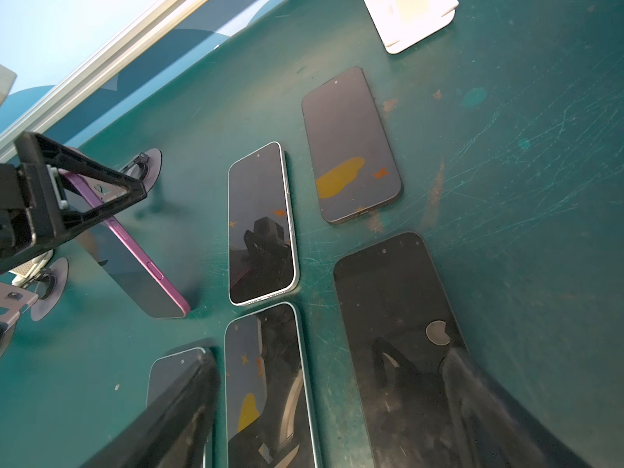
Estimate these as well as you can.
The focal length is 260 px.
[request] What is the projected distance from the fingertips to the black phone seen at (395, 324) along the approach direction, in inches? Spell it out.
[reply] two inches
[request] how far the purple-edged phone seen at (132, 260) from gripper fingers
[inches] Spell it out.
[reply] eight inches
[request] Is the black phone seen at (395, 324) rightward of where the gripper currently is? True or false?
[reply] true
